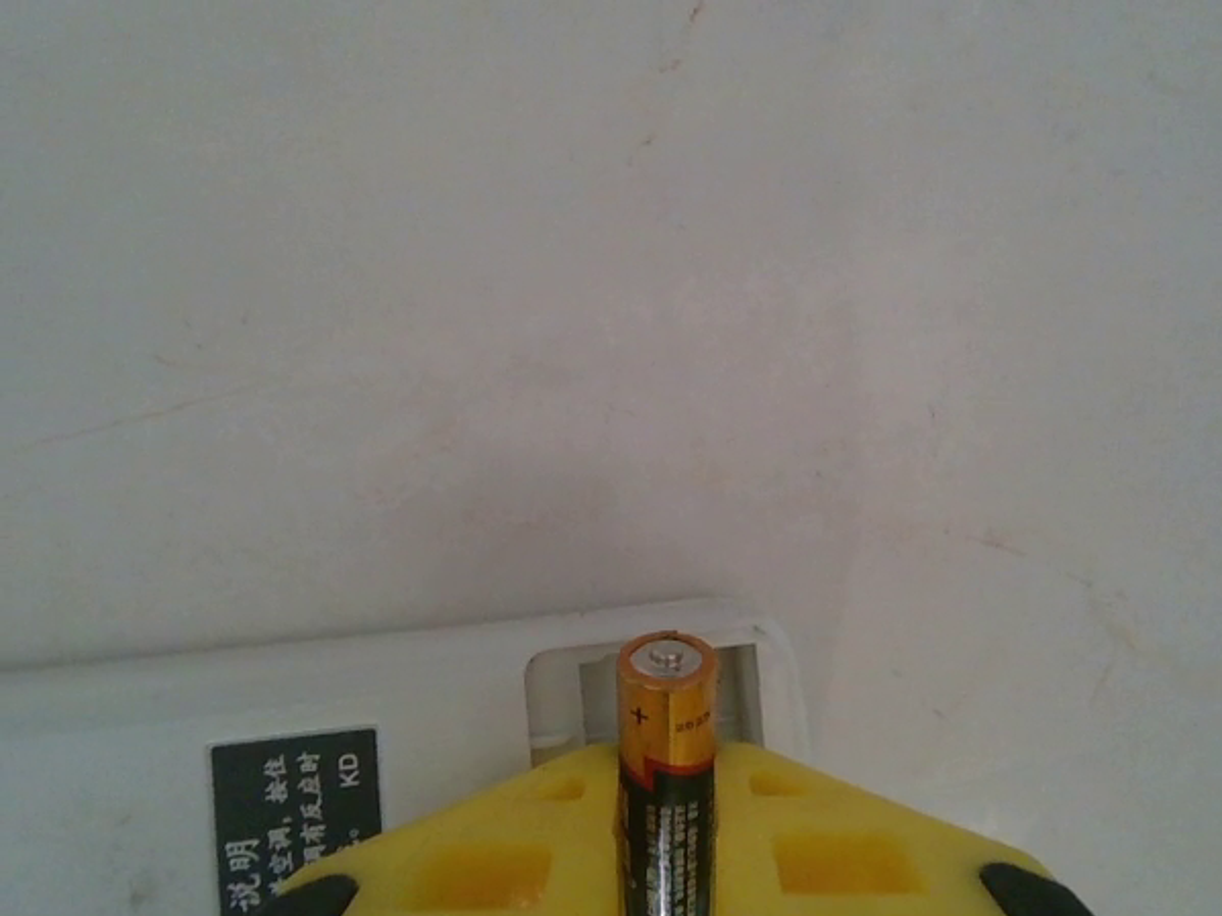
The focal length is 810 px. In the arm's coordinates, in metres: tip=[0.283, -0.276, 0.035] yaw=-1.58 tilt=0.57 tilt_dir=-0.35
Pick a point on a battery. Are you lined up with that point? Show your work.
Battery: pixel (668, 672)
Spot straight below the gripper: (667, 787)
Gap right in the picture ≈ -0.002 m
Gap up in the picture ≈ 0.014 m
Picture right, in the arm's axes = (cos(yaw), sin(yaw)) = (cos(-1.58), sin(-1.58)) = (-0.009, -1.000)
Picture up, in the arm's axes = (-sin(yaw), cos(yaw)) = (1.000, -0.009)
Move = gap right × picture right + gap up × picture up = -0.002 × (-0.009, -1.000) + 0.014 × (1.000, -0.009) = (0.014, 0.002) m
Target = tip + move = (0.283, -0.276) + (0.014, 0.002) = (0.297, -0.274) m
Distance to move = √(0.014² + 0.002²) = 0.014 m
Lined up (within 0.02 m)? 0.014 < 0.02, so yes
